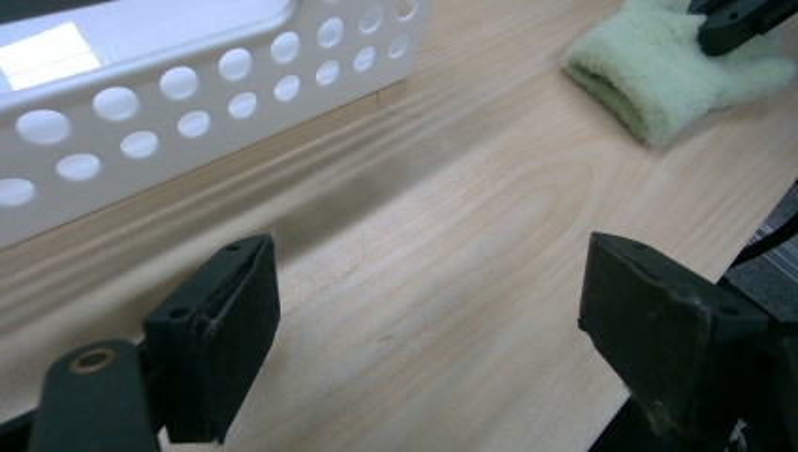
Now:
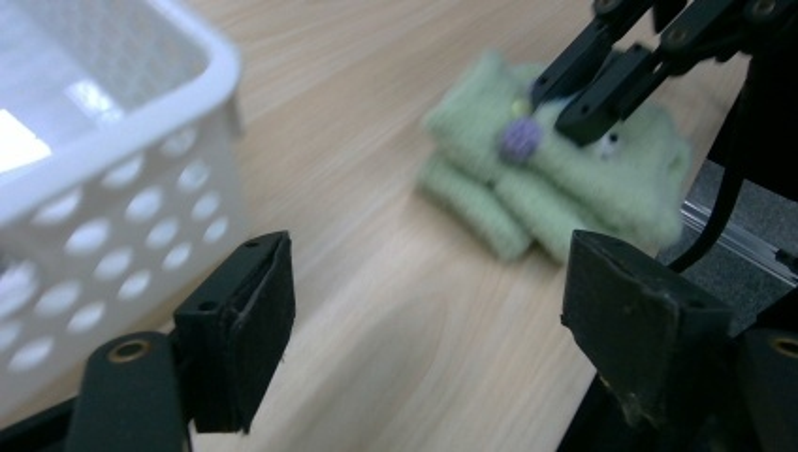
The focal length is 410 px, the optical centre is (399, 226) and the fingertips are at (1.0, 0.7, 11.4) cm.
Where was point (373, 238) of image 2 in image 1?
[522, 103]
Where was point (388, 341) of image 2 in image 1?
[536, 190]
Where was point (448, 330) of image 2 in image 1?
[593, 193]
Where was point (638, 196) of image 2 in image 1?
out of view
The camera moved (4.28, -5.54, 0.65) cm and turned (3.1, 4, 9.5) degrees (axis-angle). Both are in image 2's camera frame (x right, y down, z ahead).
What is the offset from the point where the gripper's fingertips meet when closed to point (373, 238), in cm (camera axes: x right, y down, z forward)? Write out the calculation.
Same point in image 1: (522, 103)
Lens distortion: small
Corrected for the turn = (522, 103) rotated by (-3.1, -4, -9.5) degrees = (471, 113)
Parallax in y = 113 - 238 = -125 px
Pixels from centre = 113 - 226 = -113 px
Depth = (focal length × move down - pixels from centre × move ahead) / parallax = (410 × (-5.54) - (-113) × 0.65) / (-125) = (-2271.4 - (-73.45)) / (-125) = -2197.95 / (-125) = 17.6 cm
Right of the camera = (x - centre x) × depth / focal length = (373 - 399) × 17.6 / 410 = -1.1 cm
Down from the camera = (y - centre y) × depth / focal length = (238 - 226) × 17.6 / 410 = 0.5 cm
From the fingertips = (right, down, depth) - fingertips = (-1.1, 0.5, 17.6) - (1.0, 0.7, 11.4) = (-2.1, -0.2, 6.2) cm
Would closing now pinch that exact spot? no
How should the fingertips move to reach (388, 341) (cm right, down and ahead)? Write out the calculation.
Same point in image 1: (536, 190)
Lens distortion: small
Corrected for the turn = (536, 190) rotated by (-3.1, -4, -9.5) degrees = (499, 193)
Parallax in y = 193 - 341 = -148 px
Pixels from centre = 193 - 226 = -33 px
Depth = (focal length × move down - pixels from centre × move ahead) / parallax = (410 × (-5.54) - (-33) × 0.65) / (-148) = (-2271.4 - (-21.45)) / (-148) = -2249.95 / (-148) = 15.2 cm
Right of the camera = (x - centre x) × depth / focal length = (388 - 399) × 15.2 / 410 = -0.4 cm
Down from the camera = (y - centre y) × depth / focal length = (341 - 226) × 15.2 / 410 = 4.3 cm
From the fingertips = (right, down, depth) - fingertips = (-0.4, 4.3, 15.2) - (1.0, 0.7, 11.4) = (-1.4, 3.6, 3.8) cm
Would closing now pinch that exact spot? no
